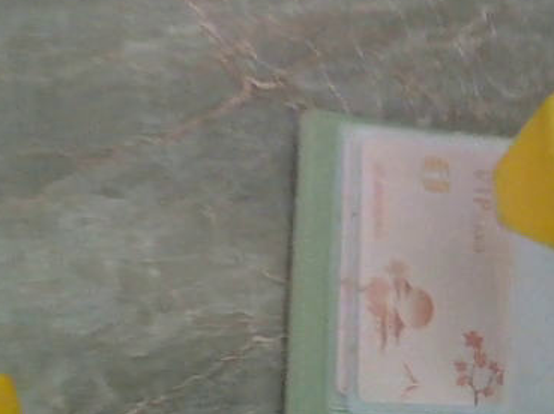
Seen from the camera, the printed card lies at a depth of 19cm.
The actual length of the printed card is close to 9cm.
